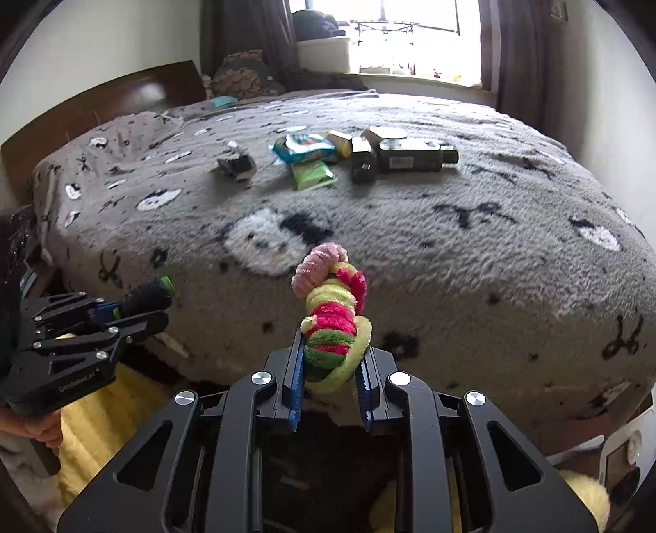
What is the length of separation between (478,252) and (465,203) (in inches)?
2.88

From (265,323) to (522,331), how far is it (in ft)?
0.641

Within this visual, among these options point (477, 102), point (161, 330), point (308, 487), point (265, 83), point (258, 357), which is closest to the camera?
point (161, 330)

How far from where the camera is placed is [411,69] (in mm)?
1618

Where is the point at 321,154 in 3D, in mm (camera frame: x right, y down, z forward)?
(-7, -154, 313)

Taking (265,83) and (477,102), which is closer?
(477,102)

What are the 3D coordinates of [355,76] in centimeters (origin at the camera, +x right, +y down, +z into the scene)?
(19.8, -134.2, 136.7)

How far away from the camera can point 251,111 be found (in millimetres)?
888

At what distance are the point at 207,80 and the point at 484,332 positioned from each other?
7.093 ft

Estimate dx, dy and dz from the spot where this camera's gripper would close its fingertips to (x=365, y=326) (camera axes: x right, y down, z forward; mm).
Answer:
(15, -12, -24)

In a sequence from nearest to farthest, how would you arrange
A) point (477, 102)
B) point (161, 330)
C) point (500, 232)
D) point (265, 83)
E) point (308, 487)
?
point (161, 330), point (500, 232), point (308, 487), point (477, 102), point (265, 83)

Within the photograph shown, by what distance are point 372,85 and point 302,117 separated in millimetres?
1219

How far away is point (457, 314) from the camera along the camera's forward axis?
0.502 feet

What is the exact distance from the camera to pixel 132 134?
697mm

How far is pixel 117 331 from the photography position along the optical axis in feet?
0.394

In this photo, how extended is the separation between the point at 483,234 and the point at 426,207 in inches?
2.29

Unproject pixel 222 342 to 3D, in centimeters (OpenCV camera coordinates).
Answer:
(-10.1, 7.0, 22.2)

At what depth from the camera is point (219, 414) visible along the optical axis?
0.061 m

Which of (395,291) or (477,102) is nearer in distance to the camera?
(395,291)

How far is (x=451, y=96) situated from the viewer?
1.271 meters

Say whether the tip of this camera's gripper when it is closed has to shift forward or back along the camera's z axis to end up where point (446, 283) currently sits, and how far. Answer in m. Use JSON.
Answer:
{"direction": "forward", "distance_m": 0.030}

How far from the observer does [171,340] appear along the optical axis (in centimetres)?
27.0

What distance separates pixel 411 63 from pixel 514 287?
7.944 ft

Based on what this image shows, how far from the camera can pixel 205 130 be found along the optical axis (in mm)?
749

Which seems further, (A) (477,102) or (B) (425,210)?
(A) (477,102)

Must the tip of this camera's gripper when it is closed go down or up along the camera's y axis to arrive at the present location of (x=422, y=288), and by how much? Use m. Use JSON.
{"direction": "up", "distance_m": 0.024}

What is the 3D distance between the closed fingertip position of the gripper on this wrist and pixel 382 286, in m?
0.060
